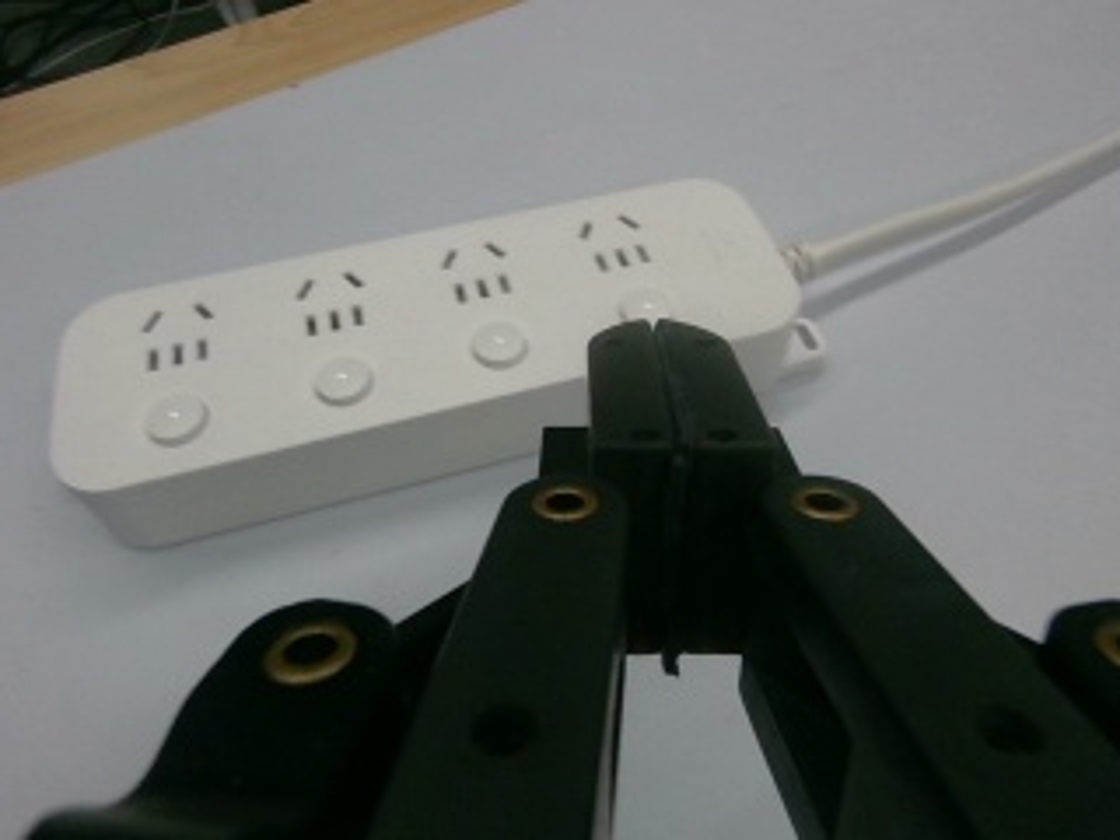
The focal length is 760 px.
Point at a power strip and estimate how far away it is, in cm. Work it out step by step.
Position in the image: (285, 386)
Edge pixels: (55, 442), (781, 260)
Apparent size = √((781 - 55)² + (442 - 260)²) = 748 px
True size ≈ 20.1 cm
Depth = focal length × true size / apparent size = 760 × 20.1 / 748 = 20.4 cm
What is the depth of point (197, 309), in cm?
21.1
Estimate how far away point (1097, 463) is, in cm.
22.2
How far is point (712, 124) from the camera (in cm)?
31.3
